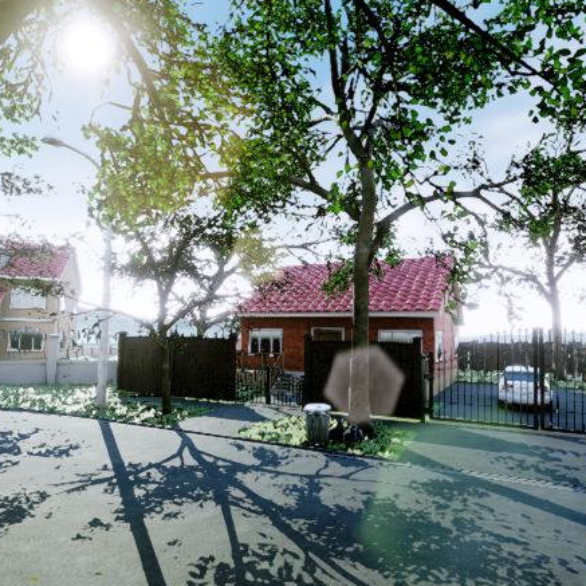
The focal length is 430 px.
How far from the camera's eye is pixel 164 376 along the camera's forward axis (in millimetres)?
14128

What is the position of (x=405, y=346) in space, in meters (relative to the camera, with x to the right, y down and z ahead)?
(3.61, 1.75, 13.54)

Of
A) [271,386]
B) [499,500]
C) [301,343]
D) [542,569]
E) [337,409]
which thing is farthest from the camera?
[301,343]

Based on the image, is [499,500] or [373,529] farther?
[499,500]

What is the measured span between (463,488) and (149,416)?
9.91m

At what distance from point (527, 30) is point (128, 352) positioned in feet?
58.5

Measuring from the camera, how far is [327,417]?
34.3 ft

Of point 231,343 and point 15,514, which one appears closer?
point 15,514

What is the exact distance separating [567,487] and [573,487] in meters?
0.10

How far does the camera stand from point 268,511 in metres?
6.45

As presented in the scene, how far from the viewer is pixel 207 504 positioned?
22.0 ft

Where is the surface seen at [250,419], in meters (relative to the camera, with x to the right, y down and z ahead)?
(-1.34, 4.00, 13.38)

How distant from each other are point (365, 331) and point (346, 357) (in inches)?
119

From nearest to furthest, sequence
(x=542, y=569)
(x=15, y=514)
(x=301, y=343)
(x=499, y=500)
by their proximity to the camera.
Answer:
(x=542, y=569) → (x=15, y=514) → (x=499, y=500) → (x=301, y=343)

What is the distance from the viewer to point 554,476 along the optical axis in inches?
326

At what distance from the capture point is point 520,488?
25.0ft

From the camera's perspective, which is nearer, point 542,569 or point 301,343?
point 542,569

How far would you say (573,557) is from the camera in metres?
5.13

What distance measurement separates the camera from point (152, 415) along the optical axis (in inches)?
541

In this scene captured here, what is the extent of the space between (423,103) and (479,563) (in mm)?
10560

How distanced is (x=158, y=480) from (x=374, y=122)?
12.5 metres

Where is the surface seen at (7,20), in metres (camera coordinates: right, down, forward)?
(-2.74, -2.60, 4.32)

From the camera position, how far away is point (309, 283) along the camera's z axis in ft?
78.8
